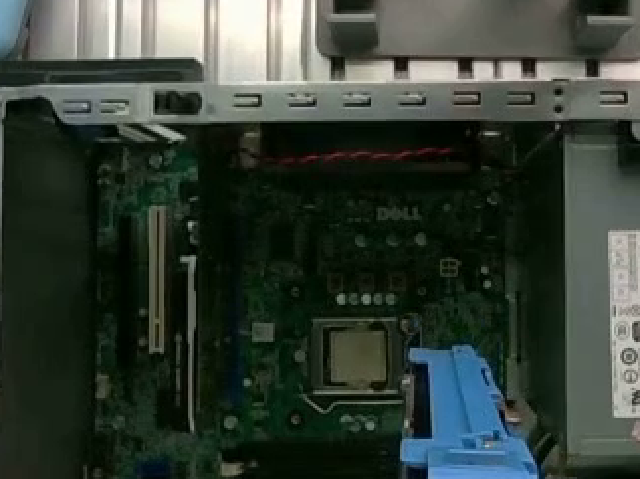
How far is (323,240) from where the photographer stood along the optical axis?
1.540ft

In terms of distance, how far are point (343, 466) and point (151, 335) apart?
0.134 metres

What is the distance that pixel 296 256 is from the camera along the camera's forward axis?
0.472 metres

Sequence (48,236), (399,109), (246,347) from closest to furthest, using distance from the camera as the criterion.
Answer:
(399,109) → (48,236) → (246,347)

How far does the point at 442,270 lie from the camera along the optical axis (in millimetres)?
452

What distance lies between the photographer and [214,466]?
0.473 meters

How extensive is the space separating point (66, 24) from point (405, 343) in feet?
0.950

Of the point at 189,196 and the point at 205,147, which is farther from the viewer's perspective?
the point at 189,196

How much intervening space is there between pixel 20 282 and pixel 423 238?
0.697ft

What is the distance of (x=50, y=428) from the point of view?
40.7 centimetres

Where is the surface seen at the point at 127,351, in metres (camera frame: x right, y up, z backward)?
(-0.111, -0.065, -0.479)

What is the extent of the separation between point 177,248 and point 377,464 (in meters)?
0.172

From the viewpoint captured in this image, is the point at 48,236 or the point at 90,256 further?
the point at 90,256

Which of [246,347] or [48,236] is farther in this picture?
[246,347]

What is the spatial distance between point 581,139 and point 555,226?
4.4 centimetres

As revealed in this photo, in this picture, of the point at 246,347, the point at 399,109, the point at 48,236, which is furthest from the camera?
the point at 246,347

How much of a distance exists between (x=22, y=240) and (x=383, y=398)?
0.215 meters

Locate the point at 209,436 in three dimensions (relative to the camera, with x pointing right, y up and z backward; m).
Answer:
(-0.064, -0.116, -0.475)

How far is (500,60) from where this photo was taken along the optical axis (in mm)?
475

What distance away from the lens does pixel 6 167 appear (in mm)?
342

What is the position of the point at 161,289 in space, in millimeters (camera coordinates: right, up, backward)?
(-90, -29, -468)

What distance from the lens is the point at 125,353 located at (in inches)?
18.85

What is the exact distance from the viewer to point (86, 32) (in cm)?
50.8
